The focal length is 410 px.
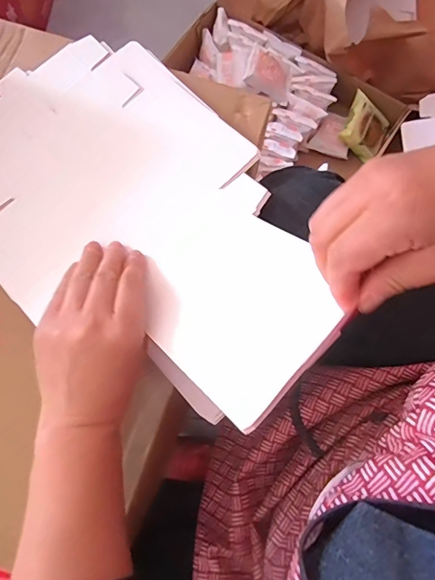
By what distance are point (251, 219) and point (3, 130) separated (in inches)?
9.99

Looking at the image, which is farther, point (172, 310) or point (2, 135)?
point (2, 135)

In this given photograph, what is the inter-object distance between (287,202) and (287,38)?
64.9 centimetres

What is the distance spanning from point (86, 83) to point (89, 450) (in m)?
0.326

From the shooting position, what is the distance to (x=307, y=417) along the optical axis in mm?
367

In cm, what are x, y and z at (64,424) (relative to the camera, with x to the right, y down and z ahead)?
(-9.7, 8.4, 27.5)

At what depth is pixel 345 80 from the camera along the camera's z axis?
770mm

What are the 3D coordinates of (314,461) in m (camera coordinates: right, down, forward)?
(0.083, 0.144, 0.358)

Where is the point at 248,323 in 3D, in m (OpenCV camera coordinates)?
(0.022, 0.022, 0.283)

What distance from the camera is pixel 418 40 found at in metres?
0.702

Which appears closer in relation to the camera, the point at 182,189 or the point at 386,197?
the point at 386,197

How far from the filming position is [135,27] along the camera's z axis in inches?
39.08

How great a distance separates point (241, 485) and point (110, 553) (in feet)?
0.507

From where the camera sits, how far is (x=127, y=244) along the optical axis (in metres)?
0.341

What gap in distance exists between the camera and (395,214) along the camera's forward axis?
0.181 m

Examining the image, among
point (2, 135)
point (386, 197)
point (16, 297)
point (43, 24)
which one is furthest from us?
point (43, 24)

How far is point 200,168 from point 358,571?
0.995 ft

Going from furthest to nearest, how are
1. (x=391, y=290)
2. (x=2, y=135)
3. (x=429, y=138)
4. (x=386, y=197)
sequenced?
(x=429, y=138) → (x=2, y=135) → (x=391, y=290) → (x=386, y=197)

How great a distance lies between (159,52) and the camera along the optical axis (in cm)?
101.4

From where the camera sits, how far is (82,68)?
0.394m

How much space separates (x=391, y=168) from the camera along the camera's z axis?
191 millimetres

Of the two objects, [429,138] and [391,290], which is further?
[429,138]

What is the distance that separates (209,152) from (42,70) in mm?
190
